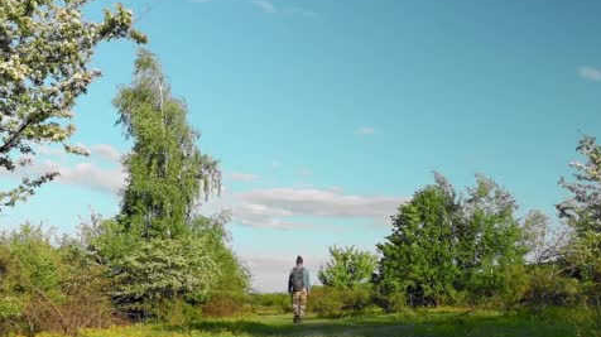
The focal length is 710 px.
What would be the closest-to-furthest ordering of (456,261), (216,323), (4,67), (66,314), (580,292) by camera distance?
1. (4,67)
2. (580,292)
3. (66,314)
4. (216,323)
5. (456,261)

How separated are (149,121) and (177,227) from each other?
6.31 m

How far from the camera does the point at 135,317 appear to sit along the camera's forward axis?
38.7 metres

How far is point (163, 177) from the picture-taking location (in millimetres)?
41351

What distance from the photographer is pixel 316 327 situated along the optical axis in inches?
1076

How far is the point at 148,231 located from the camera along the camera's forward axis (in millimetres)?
40115

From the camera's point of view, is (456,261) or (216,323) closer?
(216,323)

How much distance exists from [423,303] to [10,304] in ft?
77.7

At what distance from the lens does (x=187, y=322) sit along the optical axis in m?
32.7

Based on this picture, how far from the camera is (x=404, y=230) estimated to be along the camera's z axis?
3621cm

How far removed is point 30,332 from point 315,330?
33.2 feet

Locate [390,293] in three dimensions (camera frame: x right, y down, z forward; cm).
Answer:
(447, 619, 3513)

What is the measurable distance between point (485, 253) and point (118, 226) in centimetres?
1972

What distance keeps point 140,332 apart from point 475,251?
1930cm

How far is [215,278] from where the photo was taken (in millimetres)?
39186

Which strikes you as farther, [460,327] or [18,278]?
[18,278]

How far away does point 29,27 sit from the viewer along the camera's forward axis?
53.7ft

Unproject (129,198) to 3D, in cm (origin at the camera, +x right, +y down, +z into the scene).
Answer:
(-1004, 178, 4153)

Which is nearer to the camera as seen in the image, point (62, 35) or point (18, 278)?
point (62, 35)

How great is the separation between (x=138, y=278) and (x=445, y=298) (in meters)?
16.0

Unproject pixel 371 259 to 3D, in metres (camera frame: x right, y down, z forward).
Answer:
(4.81, 6.13, 47.85)

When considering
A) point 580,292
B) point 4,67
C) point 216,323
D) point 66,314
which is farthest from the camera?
point 216,323

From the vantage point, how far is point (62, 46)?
17.0 m
